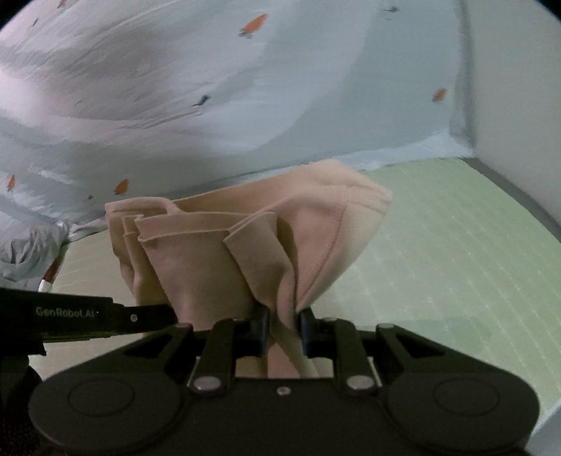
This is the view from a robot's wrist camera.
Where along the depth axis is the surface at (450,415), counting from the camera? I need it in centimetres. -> Roughly 3.8 centimetres
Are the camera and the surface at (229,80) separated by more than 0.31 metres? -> Yep
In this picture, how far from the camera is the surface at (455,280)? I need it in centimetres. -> Roughly 31.4 centimetres
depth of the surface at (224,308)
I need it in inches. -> Roughly 4.6 inches
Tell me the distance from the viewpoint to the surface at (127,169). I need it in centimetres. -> Roughly 47.5 centimetres
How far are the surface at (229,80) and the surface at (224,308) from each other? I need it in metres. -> Roughly 0.474 metres
